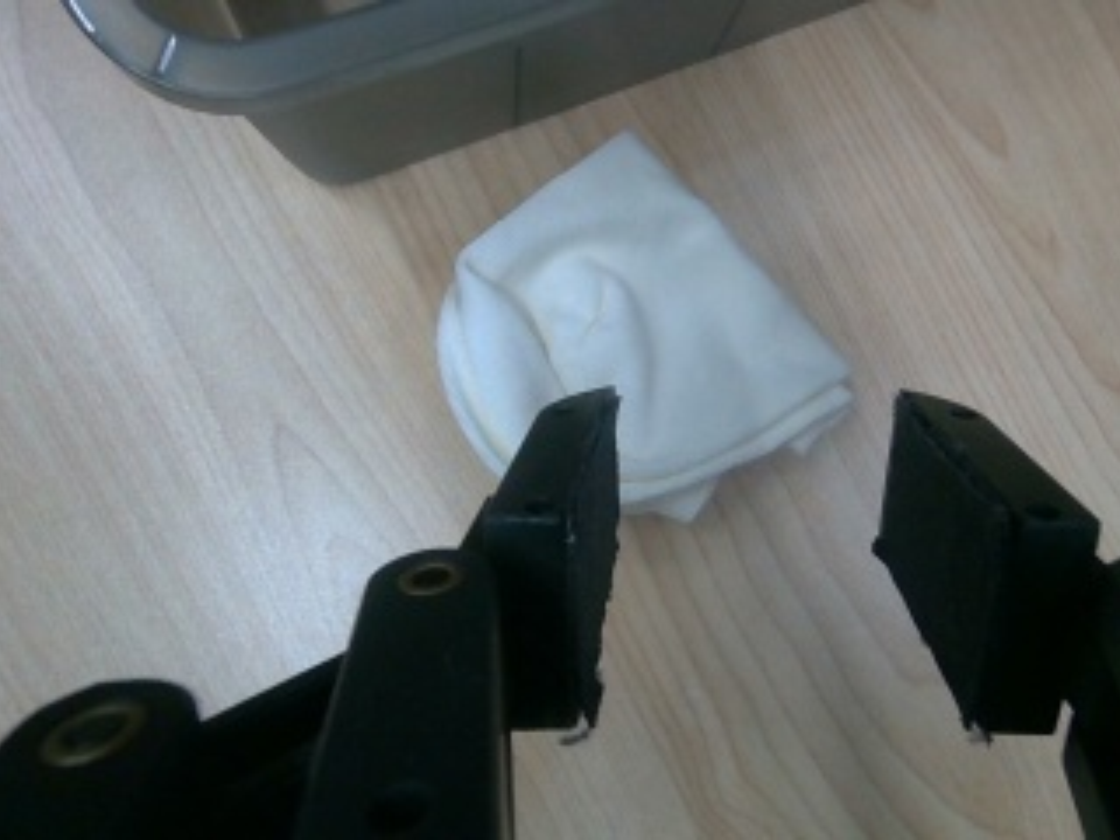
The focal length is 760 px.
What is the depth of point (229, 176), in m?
0.19
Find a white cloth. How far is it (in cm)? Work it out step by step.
Pixel: (610, 292)
Opposite edges: (498, 226), (720, 473)
Size in the image = √((720 - 498)² + (473 - 226)²) = 332 px
Physical size ≈ 7.7 cm
Distance = focal length × physical size / size in the image = 760 × 7.7 / 332 = 17.6 cm
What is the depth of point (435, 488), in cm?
19.8
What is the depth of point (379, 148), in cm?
17.9
